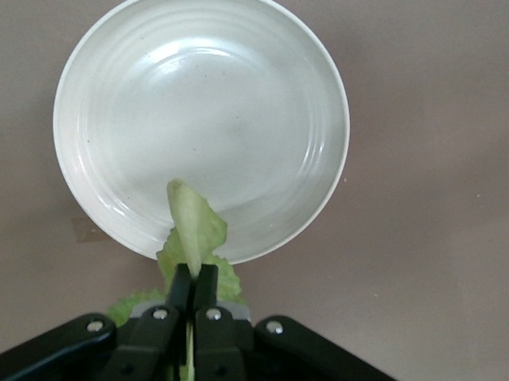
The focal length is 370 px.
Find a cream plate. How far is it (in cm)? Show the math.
Position in the image: (197, 83)
Edges: (54, 111), (348, 131)
Apparent span = √((348 - 54)² + (131 - 111)²) = 295 px
Physical span ≈ 19.8 cm
Distance = focal length · physical span / apparent span = 370 · 19.8 / 295 = 24.8 cm
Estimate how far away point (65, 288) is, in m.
0.322
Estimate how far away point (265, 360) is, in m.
0.106
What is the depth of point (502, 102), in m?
0.271
